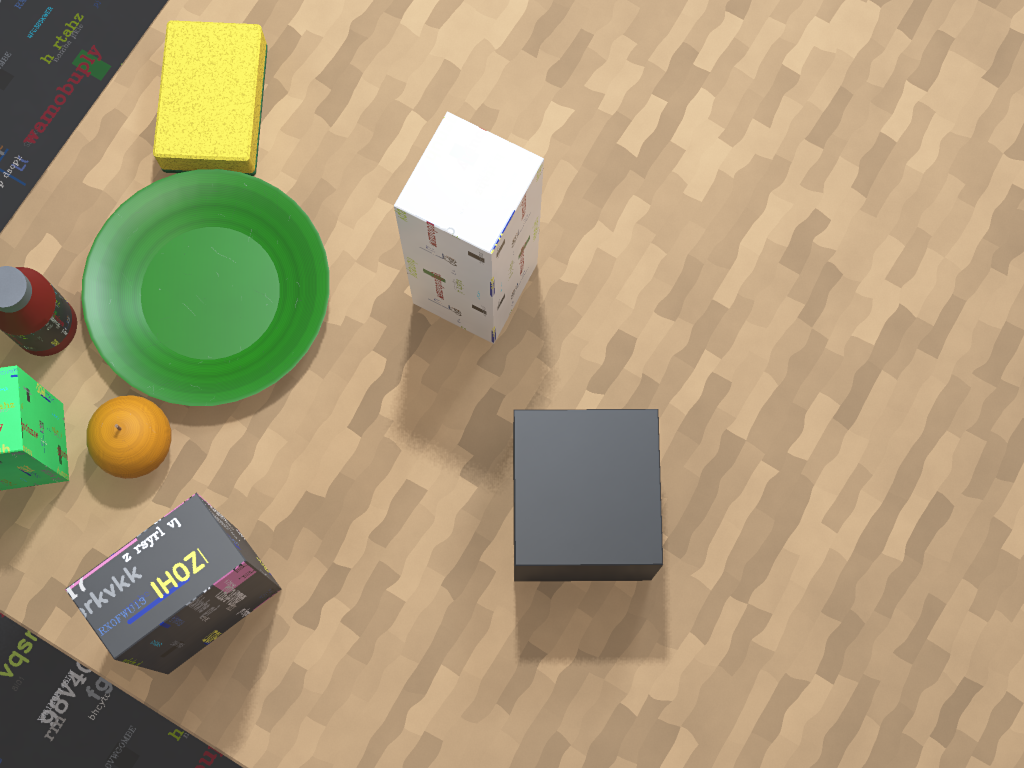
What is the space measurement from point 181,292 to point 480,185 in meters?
0.311

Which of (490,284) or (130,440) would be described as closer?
(490,284)

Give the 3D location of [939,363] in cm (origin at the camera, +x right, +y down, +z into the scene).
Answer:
(32.2, -1.5, 117.6)

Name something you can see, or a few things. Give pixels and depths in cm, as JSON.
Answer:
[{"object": "bottle", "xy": [34, 312], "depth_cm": 110.4}, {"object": "sponge", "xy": [210, 97], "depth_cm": 118.8}]

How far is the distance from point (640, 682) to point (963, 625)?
23.8 centimetres

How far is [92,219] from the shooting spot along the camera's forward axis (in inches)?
47.28

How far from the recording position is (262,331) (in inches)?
46.30

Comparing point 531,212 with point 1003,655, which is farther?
point 1003,655

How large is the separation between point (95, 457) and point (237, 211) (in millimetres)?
218

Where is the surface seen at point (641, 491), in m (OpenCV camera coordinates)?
(0.088, 0.073, 1.059)

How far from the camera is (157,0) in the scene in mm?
2249

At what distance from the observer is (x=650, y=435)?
1.068 m

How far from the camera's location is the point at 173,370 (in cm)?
116.2

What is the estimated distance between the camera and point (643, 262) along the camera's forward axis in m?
1.195

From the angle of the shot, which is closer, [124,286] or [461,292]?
[461,292]

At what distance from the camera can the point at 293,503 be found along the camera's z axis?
1.149 metres

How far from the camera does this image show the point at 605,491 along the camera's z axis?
1.059 meters

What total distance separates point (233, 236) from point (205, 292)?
49mm
